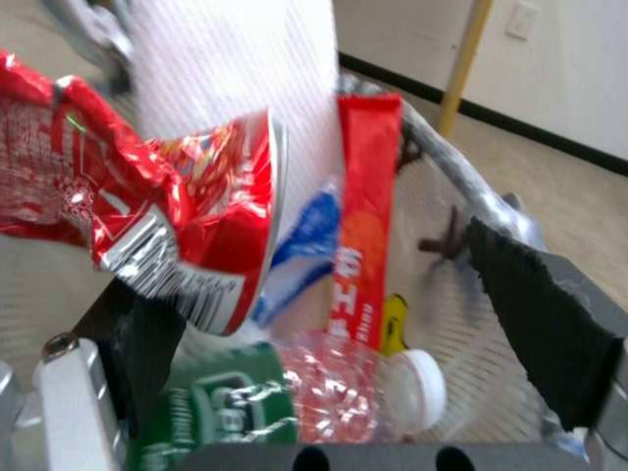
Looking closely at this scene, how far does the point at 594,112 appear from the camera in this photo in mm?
1336

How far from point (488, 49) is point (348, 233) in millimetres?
1515

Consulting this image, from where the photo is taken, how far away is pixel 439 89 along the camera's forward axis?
1.501 metres

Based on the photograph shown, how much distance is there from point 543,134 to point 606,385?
1.697m

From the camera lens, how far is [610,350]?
7.2 centimetres

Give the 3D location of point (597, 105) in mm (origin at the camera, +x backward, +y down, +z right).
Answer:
(-1326, -407, 1183)

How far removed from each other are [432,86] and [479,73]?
7.99 inches

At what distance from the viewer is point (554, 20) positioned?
50.16 inches

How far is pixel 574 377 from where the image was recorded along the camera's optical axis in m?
0.080

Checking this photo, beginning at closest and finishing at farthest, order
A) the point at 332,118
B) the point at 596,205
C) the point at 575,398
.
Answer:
the point at 575,398
the point at 332,118
the point at 596,205

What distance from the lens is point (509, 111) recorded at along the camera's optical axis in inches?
56.67

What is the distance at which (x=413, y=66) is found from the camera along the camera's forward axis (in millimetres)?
1506

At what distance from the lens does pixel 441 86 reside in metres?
1.496

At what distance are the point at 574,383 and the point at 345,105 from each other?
16.2 centimetres

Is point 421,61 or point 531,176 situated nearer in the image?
point 531,176

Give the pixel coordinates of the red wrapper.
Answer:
[163, 216]

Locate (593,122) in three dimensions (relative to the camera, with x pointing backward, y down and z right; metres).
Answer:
(-1.350, -0.360, 1.189)
